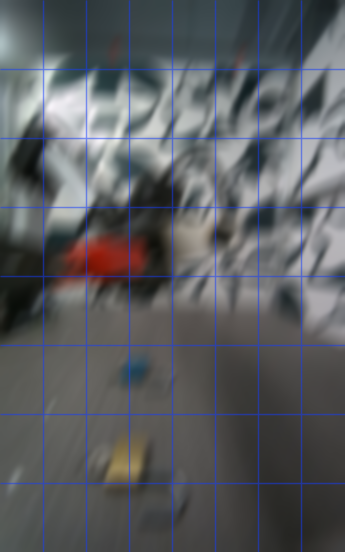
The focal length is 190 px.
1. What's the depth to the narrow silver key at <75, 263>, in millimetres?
94 mm, roughly.
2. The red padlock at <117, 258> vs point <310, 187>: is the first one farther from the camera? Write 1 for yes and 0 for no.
0
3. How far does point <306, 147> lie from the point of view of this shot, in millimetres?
Roughly 695 mm from the viewpoint.
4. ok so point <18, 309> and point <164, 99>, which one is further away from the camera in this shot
I'd go with point <164, 99>.
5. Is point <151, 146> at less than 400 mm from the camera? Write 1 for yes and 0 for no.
0
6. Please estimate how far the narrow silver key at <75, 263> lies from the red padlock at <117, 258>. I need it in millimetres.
~20 mm
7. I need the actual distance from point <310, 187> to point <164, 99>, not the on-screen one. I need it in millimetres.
About 619 mm.
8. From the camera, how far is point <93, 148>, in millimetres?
Approximately 773 mm.
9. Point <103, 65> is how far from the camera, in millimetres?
It's 753 mm away.
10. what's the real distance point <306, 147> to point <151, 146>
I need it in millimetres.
Estimated: 536 mm.
